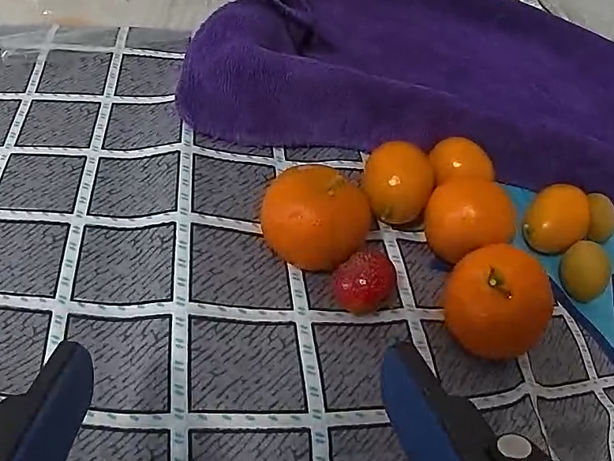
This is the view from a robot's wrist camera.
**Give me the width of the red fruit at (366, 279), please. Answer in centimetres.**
2.4 cm

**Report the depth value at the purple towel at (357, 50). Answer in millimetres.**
281 mm

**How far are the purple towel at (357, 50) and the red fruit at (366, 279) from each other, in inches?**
6.9 in

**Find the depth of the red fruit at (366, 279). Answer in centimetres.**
16.1 cm

